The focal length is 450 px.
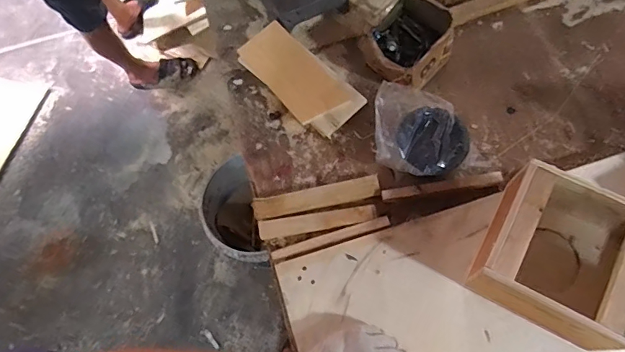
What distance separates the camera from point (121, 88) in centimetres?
167.8

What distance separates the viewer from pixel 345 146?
74.1 centimetres

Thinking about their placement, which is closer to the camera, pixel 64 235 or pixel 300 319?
pixel 300 319

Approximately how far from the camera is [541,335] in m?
0.575

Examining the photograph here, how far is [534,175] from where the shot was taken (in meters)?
0.561

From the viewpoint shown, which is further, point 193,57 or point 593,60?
point 193,57

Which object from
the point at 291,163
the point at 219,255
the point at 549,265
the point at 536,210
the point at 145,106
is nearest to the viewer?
the point at 536,210

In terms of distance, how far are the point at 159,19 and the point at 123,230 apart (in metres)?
0.812

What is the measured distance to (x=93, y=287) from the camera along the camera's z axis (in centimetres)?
144.1

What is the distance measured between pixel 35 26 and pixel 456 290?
1.853 meters

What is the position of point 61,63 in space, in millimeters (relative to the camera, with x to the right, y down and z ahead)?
(-952, -427, 1693)

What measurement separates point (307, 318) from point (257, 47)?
464 mm

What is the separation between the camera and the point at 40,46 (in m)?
1.708

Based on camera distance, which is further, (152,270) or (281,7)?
(152,270)

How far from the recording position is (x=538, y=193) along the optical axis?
0.553m

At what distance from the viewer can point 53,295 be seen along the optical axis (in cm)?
145.1

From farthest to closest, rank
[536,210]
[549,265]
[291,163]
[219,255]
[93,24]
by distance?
[219,255] > [93,24] > [291,163] > [549,265] > [536,210]

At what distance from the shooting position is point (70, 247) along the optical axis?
4.916ft

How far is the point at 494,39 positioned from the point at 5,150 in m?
1.634

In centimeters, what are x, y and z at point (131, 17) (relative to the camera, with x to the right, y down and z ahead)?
(-68.9, -60.7, 170.2)

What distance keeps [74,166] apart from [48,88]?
1.096 ft

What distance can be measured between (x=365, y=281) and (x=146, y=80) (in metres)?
1.349

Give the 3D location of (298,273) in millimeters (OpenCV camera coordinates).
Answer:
(-20, 140, 638)
